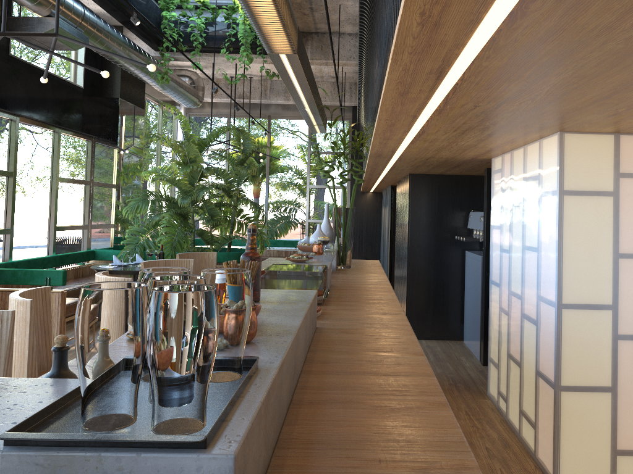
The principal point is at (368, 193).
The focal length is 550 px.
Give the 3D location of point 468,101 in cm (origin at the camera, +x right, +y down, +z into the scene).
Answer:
(44, -40, 240)

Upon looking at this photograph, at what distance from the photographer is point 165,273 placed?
102 cm

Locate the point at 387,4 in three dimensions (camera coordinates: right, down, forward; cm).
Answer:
(9, -96, 279)

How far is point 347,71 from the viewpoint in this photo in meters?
11.4

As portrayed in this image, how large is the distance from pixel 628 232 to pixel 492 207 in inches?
62.8

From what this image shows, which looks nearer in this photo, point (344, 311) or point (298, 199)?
point (344, 311)

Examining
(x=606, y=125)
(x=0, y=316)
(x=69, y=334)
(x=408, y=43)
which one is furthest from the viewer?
(x=69, y=334)

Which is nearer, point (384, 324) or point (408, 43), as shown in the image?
point (408, 43)

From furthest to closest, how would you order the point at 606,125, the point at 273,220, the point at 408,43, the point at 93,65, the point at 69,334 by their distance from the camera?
the point at 273,220, the point at 93,65, the point at 69,334, the point at 606,125, the point at 408,43

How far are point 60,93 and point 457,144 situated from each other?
6222 millimetres

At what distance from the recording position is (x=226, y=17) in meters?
8.70

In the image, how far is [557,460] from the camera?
10.2 feet

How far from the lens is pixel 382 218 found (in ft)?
38.6

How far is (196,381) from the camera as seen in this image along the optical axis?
0.79m

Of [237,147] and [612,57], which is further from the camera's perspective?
[237,147]

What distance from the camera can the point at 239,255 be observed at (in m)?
8.87

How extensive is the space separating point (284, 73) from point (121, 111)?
6.77 m

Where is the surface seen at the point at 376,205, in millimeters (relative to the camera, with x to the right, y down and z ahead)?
(171, 297, 12847)

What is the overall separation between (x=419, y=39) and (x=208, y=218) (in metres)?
7.75

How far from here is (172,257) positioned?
8.33 metres

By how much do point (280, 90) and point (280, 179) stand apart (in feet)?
7.03

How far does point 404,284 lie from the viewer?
6944mm

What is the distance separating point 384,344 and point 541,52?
1.14 meters
